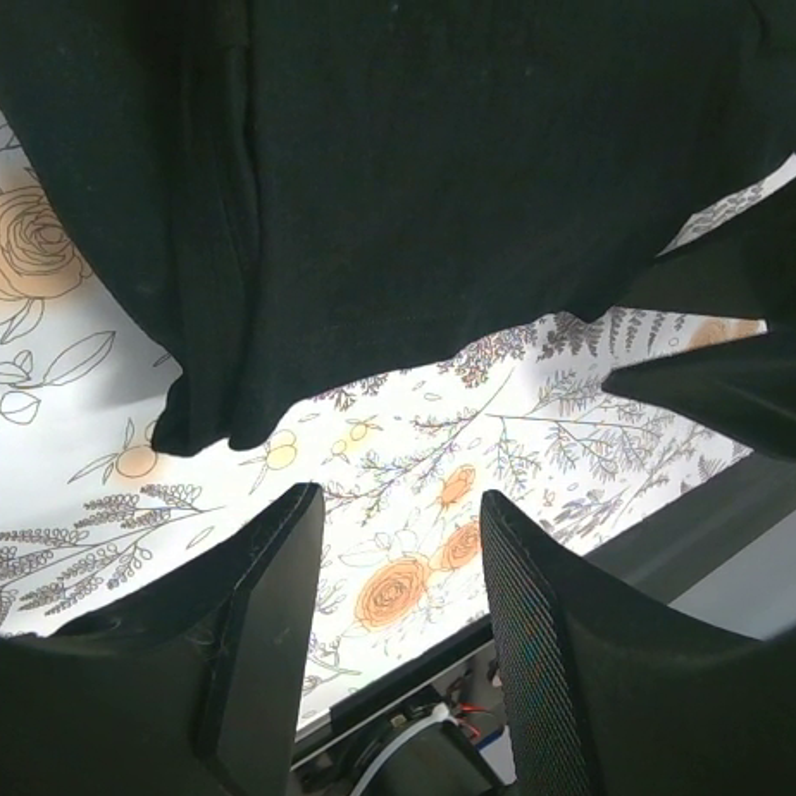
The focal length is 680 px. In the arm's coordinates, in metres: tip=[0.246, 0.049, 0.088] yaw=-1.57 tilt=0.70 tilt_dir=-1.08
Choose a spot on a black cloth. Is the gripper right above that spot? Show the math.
Black cloth: pixel (321, 193)
Going straight down, the gripper lands at: (293, 410)
Gap right in the picture ≈ 0.012 m
Gap up in the picture ≈ 0.055 m
Picture right, in the arm's axes = (cos(yaw), sin(yaw)) = (cos(-1.57), sin(-1.57)) = (0.001, -1.000)
Picture up, in the arm's axes = (-sin(yaw), cos(yaw)) = (1.000, 0.001)
Move = gap right × picture right + gap up × picture up = 0.012 × (0.001, -1.000) + 0.055 × (1.000, 0.001) = (0.055, -0.012) m
New position = tip + move = (0.246, 0.049) + (0.055, -0.012) = (0.301, 0.037) m
Distance to move = √(0.055² + (-0.012)²) = 0.056 m
Lined up (within 0.02 m)? 0.056 ≥ 0.02, so no
